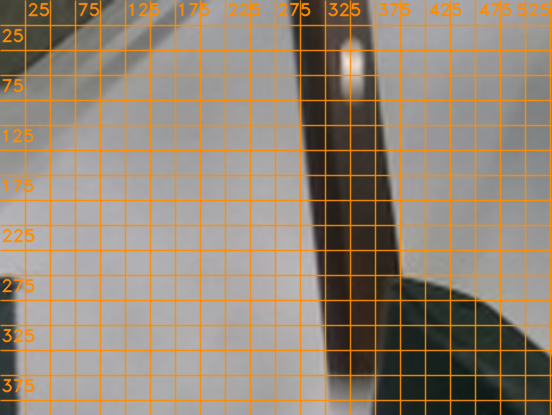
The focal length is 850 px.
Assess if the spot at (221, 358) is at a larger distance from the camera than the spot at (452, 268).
no
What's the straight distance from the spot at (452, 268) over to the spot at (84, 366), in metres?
around 0.116 meters
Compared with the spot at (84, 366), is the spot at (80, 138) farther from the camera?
yes
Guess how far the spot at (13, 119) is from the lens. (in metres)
around 0.282 meters
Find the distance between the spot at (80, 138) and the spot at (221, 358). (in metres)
around 0.100 meters
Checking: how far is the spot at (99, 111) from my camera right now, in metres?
around 0.295 meters
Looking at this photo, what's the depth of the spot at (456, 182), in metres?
around 0.298 meters
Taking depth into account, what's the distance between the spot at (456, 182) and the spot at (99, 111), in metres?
around 0.122 meters
